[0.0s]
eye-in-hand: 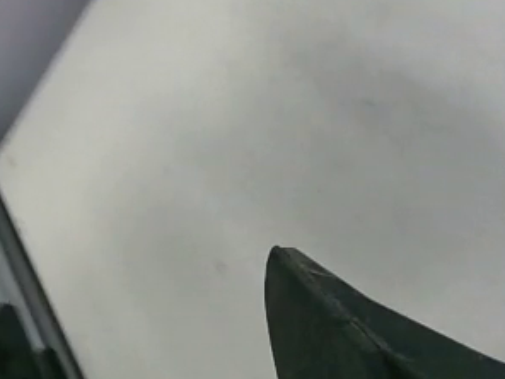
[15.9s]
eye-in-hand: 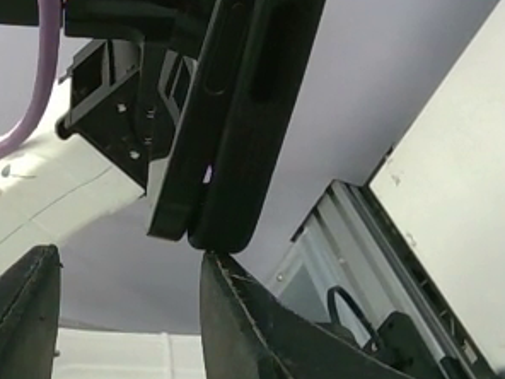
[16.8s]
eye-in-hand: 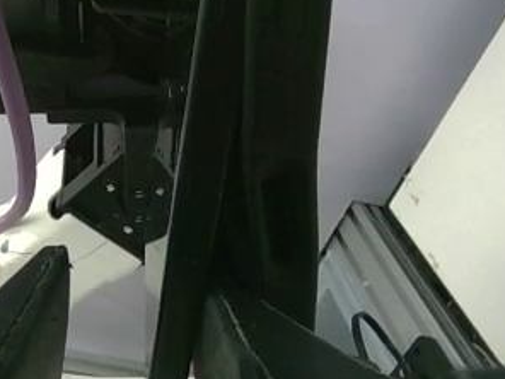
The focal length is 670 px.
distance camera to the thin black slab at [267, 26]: 10 centimeters.
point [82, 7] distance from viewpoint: 24 centimeters.
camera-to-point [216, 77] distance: 11 centimeters.
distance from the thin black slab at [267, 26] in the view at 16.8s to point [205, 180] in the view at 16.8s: 3 centimeters.
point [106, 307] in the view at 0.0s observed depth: 47 centimeters.
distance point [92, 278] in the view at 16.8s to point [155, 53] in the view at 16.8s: 12 centimeters.
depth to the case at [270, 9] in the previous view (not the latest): 11 centimeters.
